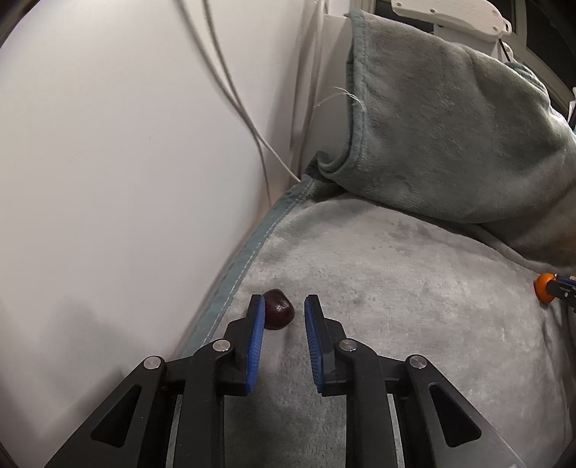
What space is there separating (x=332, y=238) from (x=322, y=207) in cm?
3.2

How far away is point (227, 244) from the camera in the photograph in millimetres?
154

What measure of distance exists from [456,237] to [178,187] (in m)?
0.257

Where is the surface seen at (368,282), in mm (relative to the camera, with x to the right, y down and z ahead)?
(57, 34, 153)

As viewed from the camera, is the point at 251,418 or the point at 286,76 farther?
the point at 286,76

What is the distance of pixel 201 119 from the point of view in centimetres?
8.8

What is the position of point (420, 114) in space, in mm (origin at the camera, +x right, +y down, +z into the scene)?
(120, -109, 162)

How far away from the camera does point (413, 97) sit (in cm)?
15.5

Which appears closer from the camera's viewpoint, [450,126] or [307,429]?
[307,429]

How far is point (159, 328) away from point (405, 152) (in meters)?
0.230

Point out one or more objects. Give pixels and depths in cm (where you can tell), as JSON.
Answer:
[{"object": "stitched hem", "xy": [248, 252], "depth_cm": 16.1}, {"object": "white fitting", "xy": [450, 12]}, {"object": "white wall", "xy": [102, 162], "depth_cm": 4.8}, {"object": "plush grey blanket", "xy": [401, 285], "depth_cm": 15.3}]

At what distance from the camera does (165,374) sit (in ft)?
0.200

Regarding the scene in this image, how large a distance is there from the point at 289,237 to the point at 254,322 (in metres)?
0.089

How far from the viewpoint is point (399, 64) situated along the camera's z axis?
0.141 metres

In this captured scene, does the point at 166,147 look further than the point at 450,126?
No

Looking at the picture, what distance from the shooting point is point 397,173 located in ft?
0.655

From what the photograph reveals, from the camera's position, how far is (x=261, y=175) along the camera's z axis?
18.4 centimetres

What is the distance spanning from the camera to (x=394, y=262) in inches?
6.65
